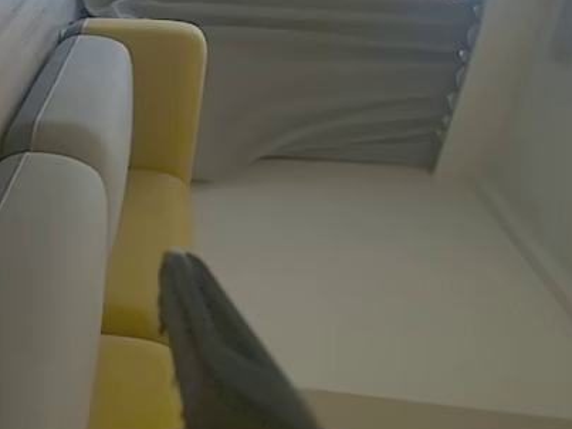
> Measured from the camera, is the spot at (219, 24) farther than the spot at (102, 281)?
yes
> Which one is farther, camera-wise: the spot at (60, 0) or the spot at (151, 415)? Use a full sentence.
Of the spot at (60, 0) and the spot at (151, 415), the one sitting further away is the spot at (60, 0).
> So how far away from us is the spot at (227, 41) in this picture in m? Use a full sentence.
The distance from the camera to the spot at (227, 41) is 3.79 m.
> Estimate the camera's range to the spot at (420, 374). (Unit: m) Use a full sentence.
The camera sees the spot at (420, 374) at a depth of 2.85 m.
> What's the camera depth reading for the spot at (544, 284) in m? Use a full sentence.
In camera coordinates, the spot at (544, 284) has a depth of 3.61 m.
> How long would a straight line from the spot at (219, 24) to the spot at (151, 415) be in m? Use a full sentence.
The spot at (219, 24) and the spot at (151, 415) are 2.45 m apart.
